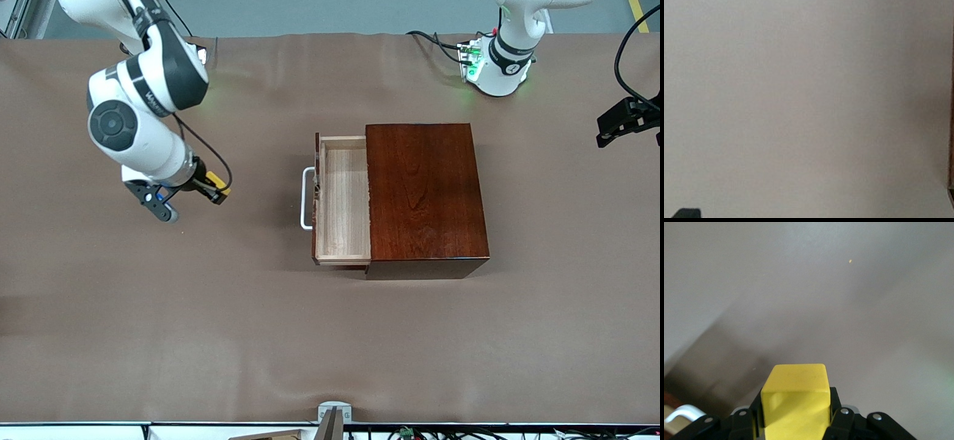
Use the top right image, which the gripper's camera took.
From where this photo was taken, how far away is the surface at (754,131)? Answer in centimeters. 68.1 centimetres.
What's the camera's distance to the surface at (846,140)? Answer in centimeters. 66.4 centimetres.
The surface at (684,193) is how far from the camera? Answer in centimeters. 72.7 centimetres.
